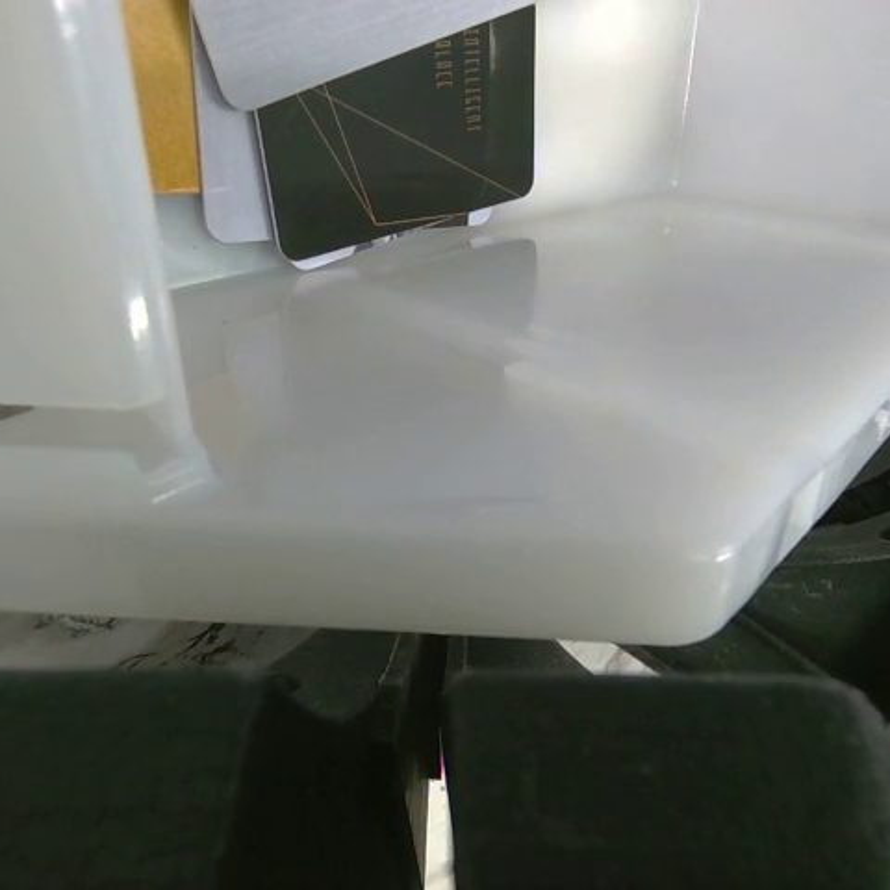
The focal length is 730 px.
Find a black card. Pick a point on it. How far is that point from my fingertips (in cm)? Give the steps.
Where the fingertips would meet: at (447, 546), depth ≈ 14.9 cm
Black card: at (414, 139), depth ≈ 11.0 cm
Forward = object depth − fingertip depth = 11.0 − 14.9 = -3.9 cm
Right of the fingertips ≈ -0.3 cm
Down from the fingertips ≈ -6.6 cm
Total distance = √(forward² + right² + down²) = √((-3.9)² + (-0.3)² + (-6.6)²) = 7.7 cm
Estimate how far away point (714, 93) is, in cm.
16.9
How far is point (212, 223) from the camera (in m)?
0.093
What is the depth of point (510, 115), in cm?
12.2
